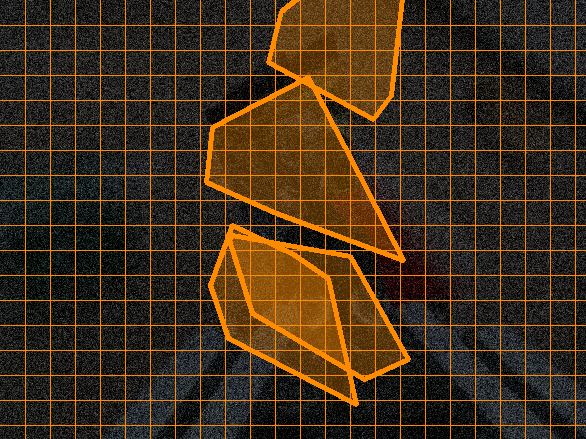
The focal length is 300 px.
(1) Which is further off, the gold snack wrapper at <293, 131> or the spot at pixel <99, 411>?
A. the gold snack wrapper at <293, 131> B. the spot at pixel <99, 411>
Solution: B
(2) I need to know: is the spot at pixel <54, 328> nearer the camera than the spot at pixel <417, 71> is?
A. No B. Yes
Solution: B
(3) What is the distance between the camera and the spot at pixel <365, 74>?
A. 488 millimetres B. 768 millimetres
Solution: A
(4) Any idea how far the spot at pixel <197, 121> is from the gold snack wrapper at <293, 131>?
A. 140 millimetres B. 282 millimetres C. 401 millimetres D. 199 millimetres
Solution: D
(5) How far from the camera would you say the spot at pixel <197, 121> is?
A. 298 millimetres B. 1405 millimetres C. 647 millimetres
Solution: A
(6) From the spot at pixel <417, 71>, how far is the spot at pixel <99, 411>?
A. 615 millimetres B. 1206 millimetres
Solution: A
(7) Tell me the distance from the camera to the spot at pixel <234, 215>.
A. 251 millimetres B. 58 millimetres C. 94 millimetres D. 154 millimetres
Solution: A
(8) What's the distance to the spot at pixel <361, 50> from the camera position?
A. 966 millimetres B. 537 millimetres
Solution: B
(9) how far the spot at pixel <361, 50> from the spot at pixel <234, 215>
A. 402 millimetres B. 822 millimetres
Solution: A
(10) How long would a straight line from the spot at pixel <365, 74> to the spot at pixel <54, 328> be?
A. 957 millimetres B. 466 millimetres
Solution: B
